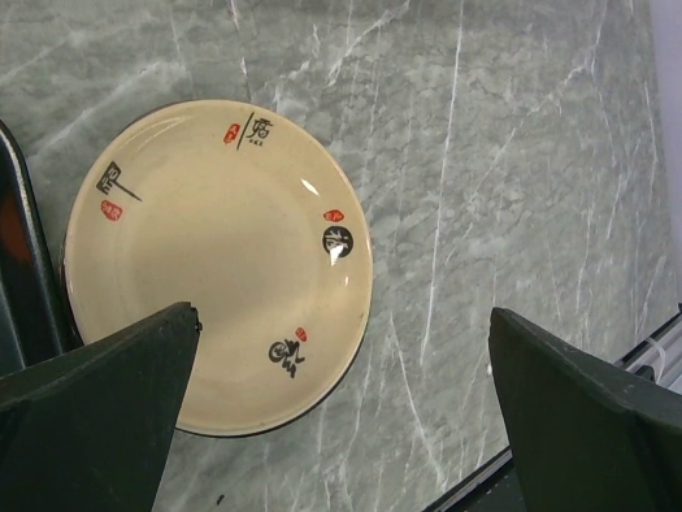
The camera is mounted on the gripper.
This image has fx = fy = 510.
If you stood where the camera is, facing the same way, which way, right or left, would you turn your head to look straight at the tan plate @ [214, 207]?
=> left
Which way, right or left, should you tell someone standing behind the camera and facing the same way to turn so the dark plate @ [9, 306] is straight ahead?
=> left
